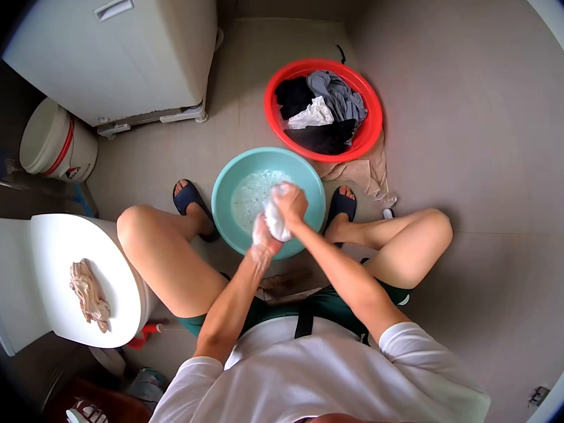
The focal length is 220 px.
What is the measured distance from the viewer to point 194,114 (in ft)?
2.327

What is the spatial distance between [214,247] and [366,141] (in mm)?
740

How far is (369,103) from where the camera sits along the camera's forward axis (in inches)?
29.32

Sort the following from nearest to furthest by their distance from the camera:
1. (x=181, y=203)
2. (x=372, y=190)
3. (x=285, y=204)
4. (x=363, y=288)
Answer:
(x=363, y=288) < (x=285, y=204) < (x=181, y=203) < (x=372, y=190)

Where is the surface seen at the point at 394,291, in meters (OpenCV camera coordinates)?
(0.263, 0.194, 0.439)

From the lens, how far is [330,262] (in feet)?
1.325

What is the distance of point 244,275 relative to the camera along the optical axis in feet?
1.390

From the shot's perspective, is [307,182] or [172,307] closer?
[172,307]

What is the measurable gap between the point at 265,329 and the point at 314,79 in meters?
0.829

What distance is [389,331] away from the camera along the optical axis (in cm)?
26.0

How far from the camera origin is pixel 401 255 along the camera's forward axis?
1.309 feet

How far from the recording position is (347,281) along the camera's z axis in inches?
14.76

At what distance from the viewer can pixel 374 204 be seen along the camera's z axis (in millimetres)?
838

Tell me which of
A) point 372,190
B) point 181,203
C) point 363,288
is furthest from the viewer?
point 372,190

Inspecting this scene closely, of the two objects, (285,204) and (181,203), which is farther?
(181,203)

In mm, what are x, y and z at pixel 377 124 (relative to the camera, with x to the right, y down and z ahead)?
(366, -337, 730)

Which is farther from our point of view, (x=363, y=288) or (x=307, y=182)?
(x=307, y=182)

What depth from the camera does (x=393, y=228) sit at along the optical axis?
478 millimetres

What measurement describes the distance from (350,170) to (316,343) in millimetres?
667

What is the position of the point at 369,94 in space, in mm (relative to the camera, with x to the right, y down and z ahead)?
(340, -466, 717)

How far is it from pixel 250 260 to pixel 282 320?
14.5 cm

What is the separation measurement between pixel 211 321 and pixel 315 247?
0.836 ft

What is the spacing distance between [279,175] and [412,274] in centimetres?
58.4
